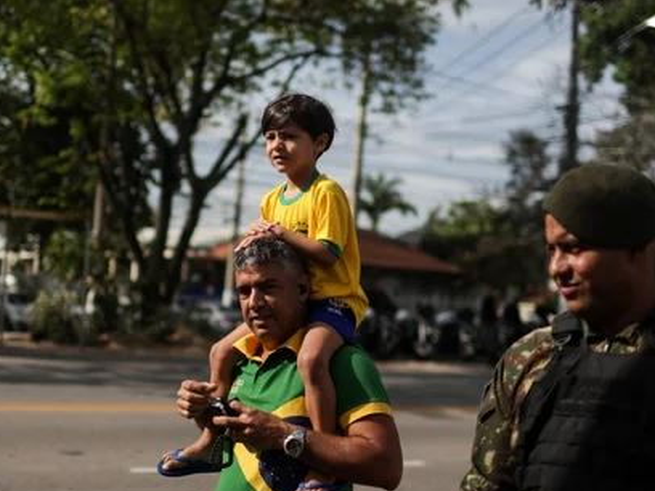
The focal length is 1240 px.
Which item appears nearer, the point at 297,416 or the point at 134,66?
the point at 297,416

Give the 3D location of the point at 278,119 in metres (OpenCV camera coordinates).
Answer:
(-0.16, -0.41, 4.10)

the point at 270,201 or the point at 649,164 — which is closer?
the point at 270,201

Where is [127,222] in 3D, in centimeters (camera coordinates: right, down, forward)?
(-463, -54, 2860)

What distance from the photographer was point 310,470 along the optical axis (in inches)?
129

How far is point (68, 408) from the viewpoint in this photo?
44.6 feet

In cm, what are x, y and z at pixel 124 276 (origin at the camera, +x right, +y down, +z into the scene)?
(-475, 73, 2886)

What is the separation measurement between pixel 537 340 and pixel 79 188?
99.6 feet

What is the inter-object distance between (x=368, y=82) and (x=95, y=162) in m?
6.78

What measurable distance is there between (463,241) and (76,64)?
47502 millimetres

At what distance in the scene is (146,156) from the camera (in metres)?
42.9

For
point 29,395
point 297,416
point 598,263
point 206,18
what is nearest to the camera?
point 598,263

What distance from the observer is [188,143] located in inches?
1102

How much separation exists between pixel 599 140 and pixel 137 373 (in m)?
25.8

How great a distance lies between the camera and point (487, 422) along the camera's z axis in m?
2.93

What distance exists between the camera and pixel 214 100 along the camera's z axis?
1144 inches

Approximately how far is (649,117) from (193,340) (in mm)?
19173

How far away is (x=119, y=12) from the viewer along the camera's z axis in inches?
1020

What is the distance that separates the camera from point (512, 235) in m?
65.7

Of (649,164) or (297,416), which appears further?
(649,164)

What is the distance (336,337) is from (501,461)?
75cm

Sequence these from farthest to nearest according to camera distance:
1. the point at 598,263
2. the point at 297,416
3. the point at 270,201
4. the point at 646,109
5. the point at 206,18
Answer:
the point at 646,109, the point at 206,18, the point at 270,201, the point at 297,416, the point at 598,263

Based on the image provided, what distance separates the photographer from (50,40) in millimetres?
26183
